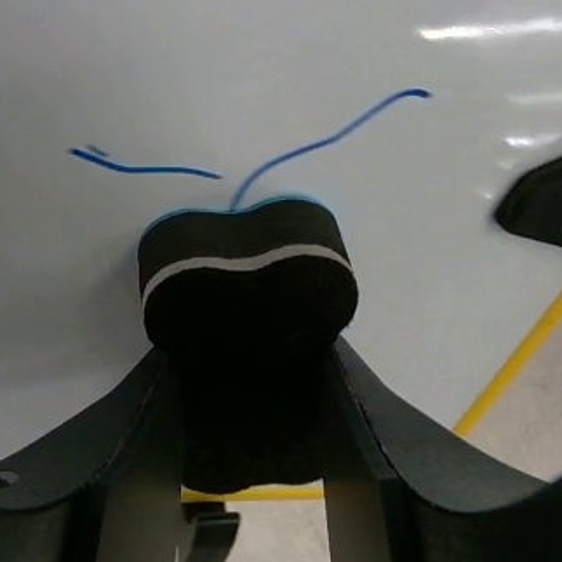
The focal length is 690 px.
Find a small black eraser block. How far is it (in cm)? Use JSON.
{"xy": [251, 281], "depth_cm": 12.5}
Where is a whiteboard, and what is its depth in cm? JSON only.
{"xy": [194, 6], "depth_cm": 10.1}
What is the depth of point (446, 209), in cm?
13.7
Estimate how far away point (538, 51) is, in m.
0.114
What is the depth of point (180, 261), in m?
0.125
